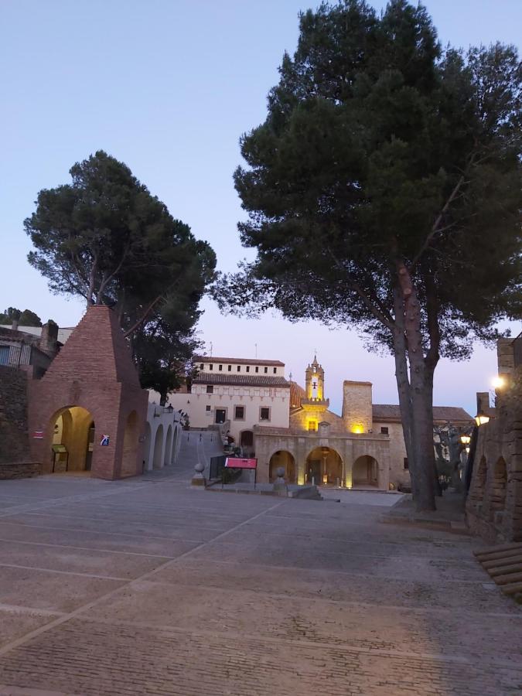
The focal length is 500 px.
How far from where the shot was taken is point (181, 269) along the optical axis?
89.4 feet

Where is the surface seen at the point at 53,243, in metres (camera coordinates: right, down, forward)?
(-11.27, -5.66, 26.94)

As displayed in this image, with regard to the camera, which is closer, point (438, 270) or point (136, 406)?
point (438, 270)

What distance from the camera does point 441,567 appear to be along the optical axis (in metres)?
7.29

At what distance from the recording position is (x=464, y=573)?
689 centimetres

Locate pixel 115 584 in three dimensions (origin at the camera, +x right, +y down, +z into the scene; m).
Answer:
(-1.59, 2.59, 5.43)

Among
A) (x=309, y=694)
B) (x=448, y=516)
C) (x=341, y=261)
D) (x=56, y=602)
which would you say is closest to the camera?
(x=309, y=694)

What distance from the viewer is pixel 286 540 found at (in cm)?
899

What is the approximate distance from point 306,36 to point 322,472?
109 ft

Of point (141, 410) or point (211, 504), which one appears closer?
point (211, 504)

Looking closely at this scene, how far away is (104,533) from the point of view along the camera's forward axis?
8.58 metres

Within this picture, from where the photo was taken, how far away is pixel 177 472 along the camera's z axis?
83.5 ft

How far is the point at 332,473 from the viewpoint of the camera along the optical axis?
136 feet

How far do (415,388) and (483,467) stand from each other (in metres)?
2.56

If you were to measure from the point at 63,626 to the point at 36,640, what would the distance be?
33cm

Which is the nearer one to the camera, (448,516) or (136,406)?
(448,516)

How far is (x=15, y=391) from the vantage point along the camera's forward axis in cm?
1981

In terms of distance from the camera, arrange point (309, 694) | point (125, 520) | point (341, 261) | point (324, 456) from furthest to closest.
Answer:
point (324, 456), point (341, 261), point (125, 520), point (309, 694)

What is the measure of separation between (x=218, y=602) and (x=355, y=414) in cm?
4014

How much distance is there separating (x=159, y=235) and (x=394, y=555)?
21.6 m

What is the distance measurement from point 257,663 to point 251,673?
17 cm

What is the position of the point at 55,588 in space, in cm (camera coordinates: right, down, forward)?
(-213, 249, 513)

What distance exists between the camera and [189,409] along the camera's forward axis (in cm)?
5078
